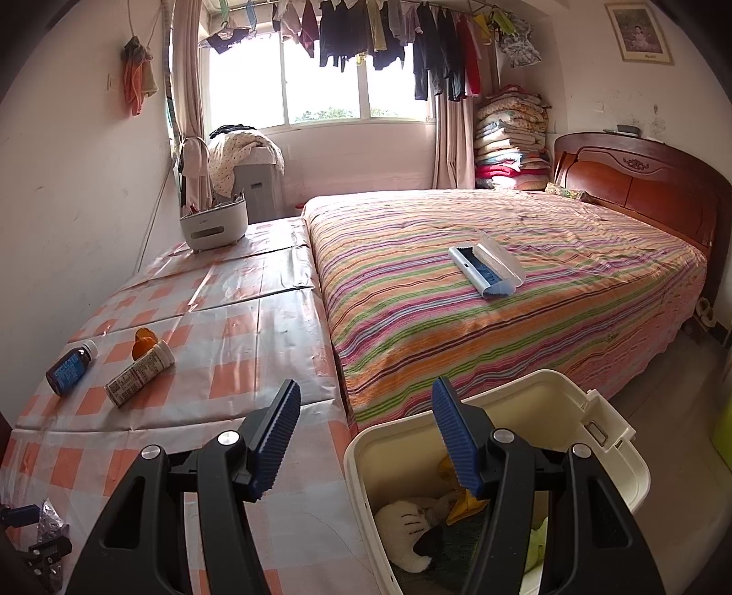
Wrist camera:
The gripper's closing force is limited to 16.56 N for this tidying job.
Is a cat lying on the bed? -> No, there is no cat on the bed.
For my depth test, please say which of point 372,456 and point 585,297 is the farther object. -> point 585,297
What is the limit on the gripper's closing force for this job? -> 16.56 N
Looking at this photo, what's the depth of point 418,454? -> 21.0 cm
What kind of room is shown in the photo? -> A bedroom
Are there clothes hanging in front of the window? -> Yes, a row of clothes hangs in front of the window.
How much depth separates point 537,319 from point 360,228? -> 40.7 cm
How far does the striped bed seen at 427,320 lie from the point of view of this shot? -> 32.3 cm
